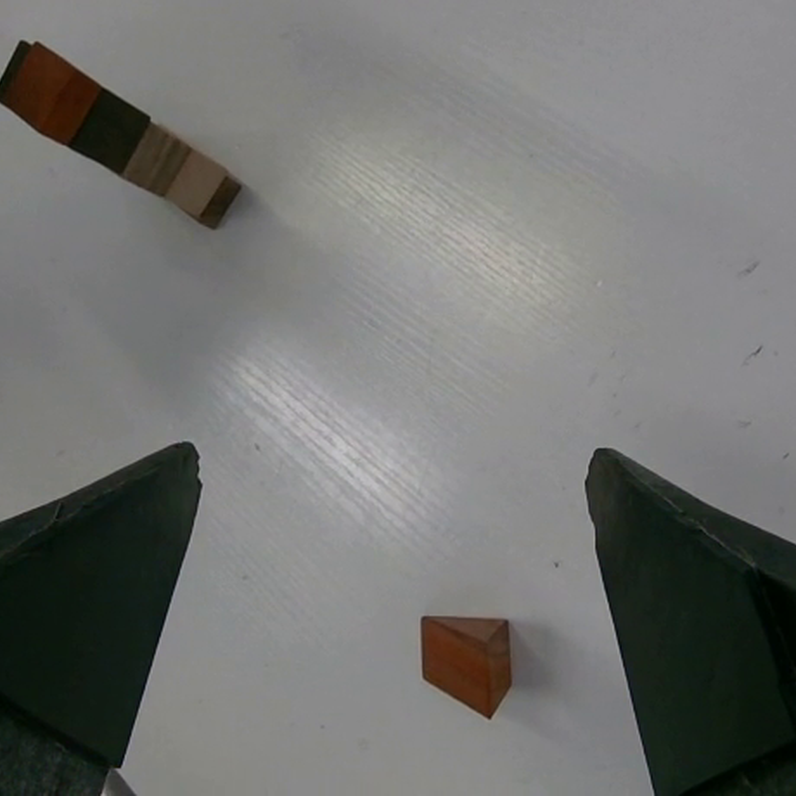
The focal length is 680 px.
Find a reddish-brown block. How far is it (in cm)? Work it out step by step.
Location: (464, 649)
Edge pixels: (466, 618), (466, 705)
Size in pixels = 705 - 618 = 87 px
True size ~ 3.5 cm
Distance from the camera = focal length * true size / size in pixels = 680 * 3.5 / 87 = 27.4 cm
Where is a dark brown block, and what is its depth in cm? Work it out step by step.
Location: (111, 134)
Edge pixels: (95, 160), (127, 105)
Size in pixels = sqrt((127 - 95)**2 + (160 - 105)**2) = 64 px
True size ~ 2.8 cm
Distance from the camera = focal length * true size / size in pixels = 680 * 2.8 / 64 = 29.7 cm
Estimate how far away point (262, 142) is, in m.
0.38
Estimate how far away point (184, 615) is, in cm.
36.7
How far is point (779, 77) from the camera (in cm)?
28.7
